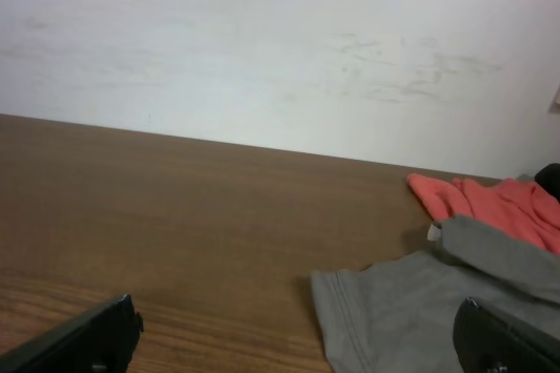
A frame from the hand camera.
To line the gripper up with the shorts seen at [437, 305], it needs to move 138 mm right.
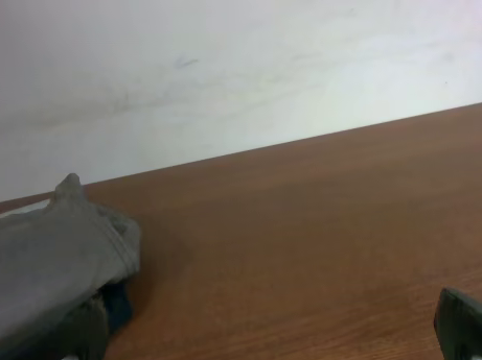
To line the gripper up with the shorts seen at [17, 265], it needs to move 222 mm left.
